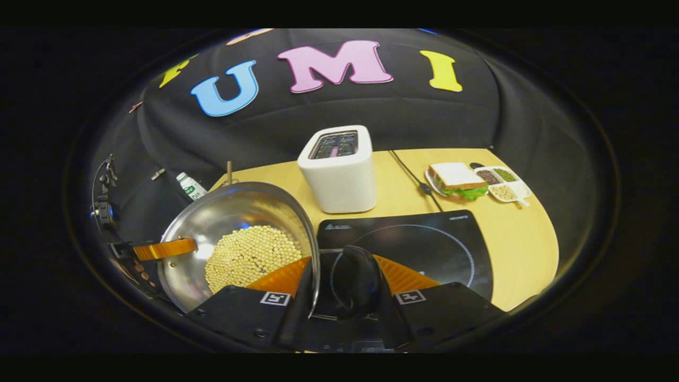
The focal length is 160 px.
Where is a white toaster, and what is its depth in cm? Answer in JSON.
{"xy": [339, 170], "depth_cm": 22.9}
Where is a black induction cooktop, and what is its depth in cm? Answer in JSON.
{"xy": [424, 244], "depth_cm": 19.7}
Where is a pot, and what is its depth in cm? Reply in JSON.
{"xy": [238, 217], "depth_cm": 21.7}
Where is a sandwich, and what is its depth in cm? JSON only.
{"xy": [456, 180], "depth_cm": 25.6}
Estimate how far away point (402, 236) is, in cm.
21.6
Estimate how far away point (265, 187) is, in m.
0.184
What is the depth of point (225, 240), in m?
0.204
